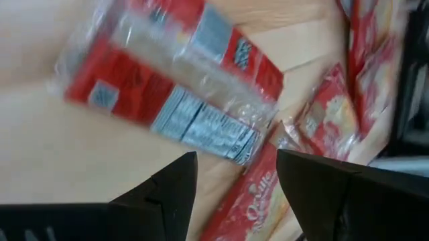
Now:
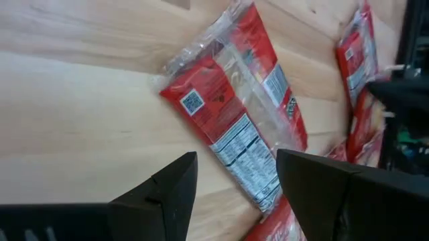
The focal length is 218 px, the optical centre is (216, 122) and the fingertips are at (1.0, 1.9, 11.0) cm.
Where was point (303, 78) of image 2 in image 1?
[263, 7]
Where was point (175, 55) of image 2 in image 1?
[62, 49]
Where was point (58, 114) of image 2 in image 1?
out of view
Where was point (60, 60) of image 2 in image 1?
out of view
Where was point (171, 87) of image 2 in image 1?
[72, 87]
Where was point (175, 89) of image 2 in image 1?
[78, 87]
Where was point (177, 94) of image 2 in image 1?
[82, 92]
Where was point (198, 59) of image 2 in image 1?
[91, 45]
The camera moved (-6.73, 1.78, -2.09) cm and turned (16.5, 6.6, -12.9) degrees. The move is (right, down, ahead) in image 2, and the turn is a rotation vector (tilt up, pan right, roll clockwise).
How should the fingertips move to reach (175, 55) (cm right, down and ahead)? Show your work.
Same point in image 1: (62, 49)
Lens distortion: small
Corrected for the turn = (62, 49) rotated by (-16.5, -6.6, 12.9) degrees = (49, 76)
Shift in x = 49 - 175 = -126 px
Pixels from centre = 49 - 216 = -167 px
Depth = (focal length * move right - pixels from centre * move ahead) / shift = (218 * (-6.73) - (-167) * (-2.09)) / (-126) = (-1467.14 - 349.03) / (-126) = -1816.17 / (-126) = 14.4 cm
Right of the camera = (x - centre x) * depth / focal length = (175 - 216) * 14.4 / 218 = -2.7 cm
Down from the camera = (y - centre y) * depth / focal length = (55 - 122) * 14.4 / 218 = -4.4 cm
From the fingertips = (right, down, depth) - fingertips = (-2.7, -4.4, 14.4) - (1.0, 1.9, 11.0) = (-3.7, -6.3, 3.4) cm
Would the fingertips close on that exact spot? no
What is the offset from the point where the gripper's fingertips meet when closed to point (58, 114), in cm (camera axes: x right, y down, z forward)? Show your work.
Same point in image 1: out of view, so can't triangulate
Depth by eye ~ 10.2 cm
Right of the camera = (x - centre x) * depth / focal length = (58 - 216) * 10.2 / 218 = -7.4 cm
Down from the camera = (y - centre y) * depth / focal length = (114 - 122) * 10.2 / 218 = -0.4 cm
From the fingertips = (right, down, depth) - fingertips = (-7.4, -0.4, 10.2) - (1.0, 1.9, 11.0) = (-8.4, -2.3, -0.8) cm
Would the fingertips close on that exact spot? no
